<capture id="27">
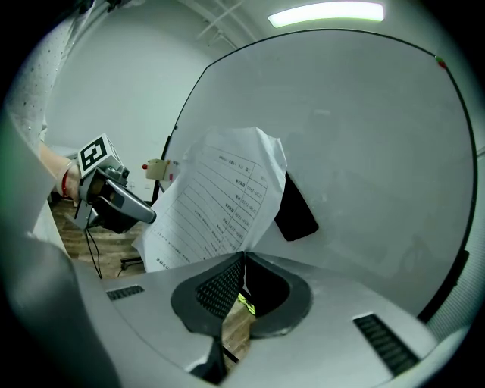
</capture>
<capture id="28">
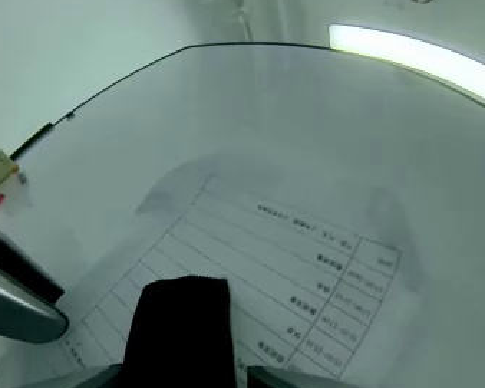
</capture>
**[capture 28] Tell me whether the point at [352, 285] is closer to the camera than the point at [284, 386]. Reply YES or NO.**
NO

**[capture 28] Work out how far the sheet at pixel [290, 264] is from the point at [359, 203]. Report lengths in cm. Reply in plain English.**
That's roughly 7.5 cm.

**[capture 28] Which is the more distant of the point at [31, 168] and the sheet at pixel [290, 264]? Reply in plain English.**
The more distant is the point at [31, 168].

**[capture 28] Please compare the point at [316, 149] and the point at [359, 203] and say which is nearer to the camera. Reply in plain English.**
The point at [359, 203] sits closer.

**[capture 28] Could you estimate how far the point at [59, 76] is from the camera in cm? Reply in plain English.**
Looks like 55.1 cm.

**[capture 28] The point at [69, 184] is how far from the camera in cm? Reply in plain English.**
About 24.4 cm from the camera.

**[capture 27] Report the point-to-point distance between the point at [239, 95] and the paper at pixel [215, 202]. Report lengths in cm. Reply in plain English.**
34.2 cm

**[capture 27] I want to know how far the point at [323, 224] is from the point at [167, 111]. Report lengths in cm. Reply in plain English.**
That's roughly 216.4 cm.

